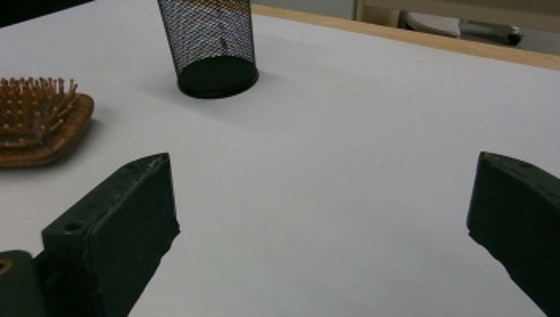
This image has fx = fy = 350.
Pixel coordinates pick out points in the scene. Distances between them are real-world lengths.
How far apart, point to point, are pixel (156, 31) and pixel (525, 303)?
A string stretched from pixel (156, 31) to pixel (525, 303) would measure 494 mm.
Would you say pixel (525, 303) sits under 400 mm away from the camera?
yes
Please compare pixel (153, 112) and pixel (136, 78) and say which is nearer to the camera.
Between pixel (153, 112) and pixel (136, 78), the one more in the foreground is pixel (153, 112).
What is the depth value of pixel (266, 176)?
The depth of pixel (266, 176) is 241 mm.
